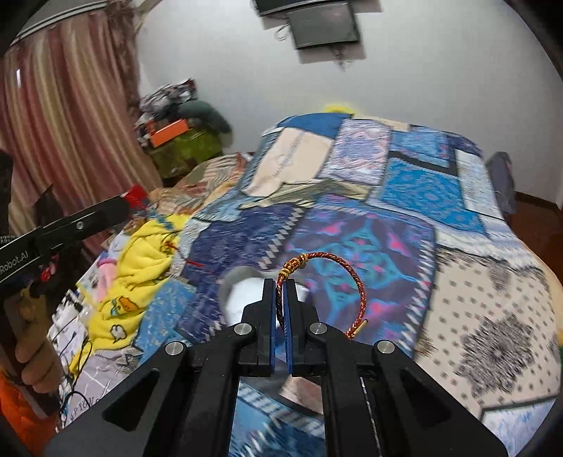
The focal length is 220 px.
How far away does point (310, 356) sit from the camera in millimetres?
69

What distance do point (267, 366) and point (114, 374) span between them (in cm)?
47.3

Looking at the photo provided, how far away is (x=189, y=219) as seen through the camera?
47.5cm

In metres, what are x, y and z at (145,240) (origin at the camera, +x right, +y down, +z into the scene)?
(-0.331, 0.022, 0.490)

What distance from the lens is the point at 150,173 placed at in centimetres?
158.1

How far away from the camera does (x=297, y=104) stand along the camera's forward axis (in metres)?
1.27

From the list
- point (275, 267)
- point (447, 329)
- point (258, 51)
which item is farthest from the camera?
point (258, 51)

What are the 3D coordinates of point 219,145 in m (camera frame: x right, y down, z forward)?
(-0.468, -0.744, 1.703)

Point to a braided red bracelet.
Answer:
(355,281)

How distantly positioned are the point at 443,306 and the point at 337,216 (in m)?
0.19

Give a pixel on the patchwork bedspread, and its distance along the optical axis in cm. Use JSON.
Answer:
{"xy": [405, 197], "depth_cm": 39.7}

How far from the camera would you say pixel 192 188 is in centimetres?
101.4

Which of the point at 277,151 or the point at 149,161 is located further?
the point at 149,161

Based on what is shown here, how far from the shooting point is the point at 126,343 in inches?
13.90

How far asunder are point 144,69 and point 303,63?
1.60m

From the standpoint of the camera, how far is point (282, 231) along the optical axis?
315 mm

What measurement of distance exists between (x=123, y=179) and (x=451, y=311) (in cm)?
199.5

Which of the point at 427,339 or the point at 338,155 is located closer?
the point at 427,339

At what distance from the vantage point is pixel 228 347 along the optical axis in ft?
0.23
